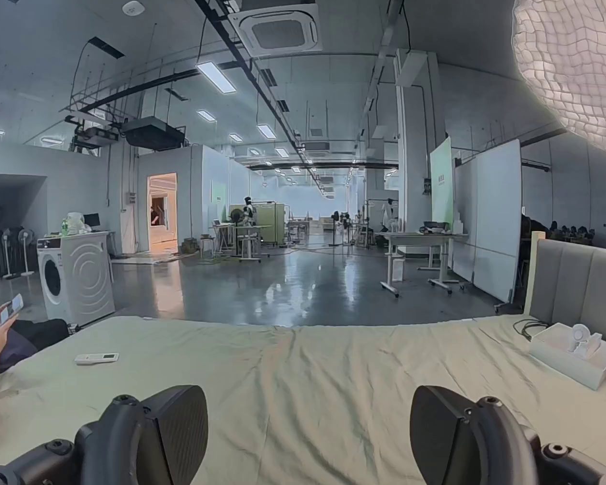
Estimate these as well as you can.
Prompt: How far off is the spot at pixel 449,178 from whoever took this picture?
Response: 12.0 feet

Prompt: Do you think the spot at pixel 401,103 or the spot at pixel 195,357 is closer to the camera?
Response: the spot at pixel 195,357

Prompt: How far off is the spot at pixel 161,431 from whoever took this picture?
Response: 0.2 feet

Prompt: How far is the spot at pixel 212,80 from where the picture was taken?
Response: 13.9 feet

